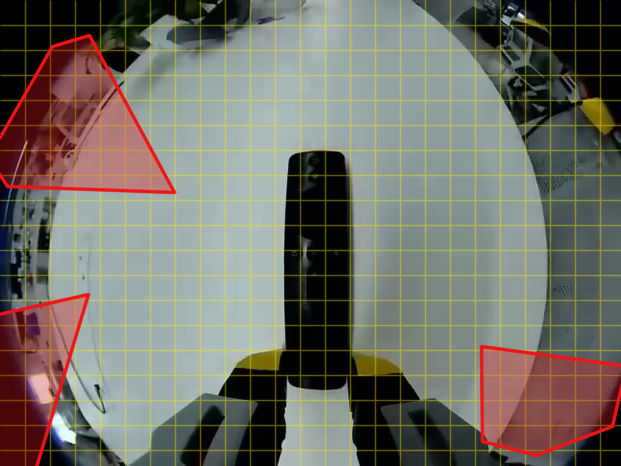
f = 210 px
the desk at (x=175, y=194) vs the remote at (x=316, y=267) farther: The desk.
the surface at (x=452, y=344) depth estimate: 12.2 cm.
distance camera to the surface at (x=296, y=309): 10.9 cm.
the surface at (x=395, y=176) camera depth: 13.9 cm.
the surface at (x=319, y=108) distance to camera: 14.9 cm.
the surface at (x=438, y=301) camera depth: 12.7 cm.
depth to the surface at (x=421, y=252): 13.2 cm.
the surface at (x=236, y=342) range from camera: 13.1 cm.
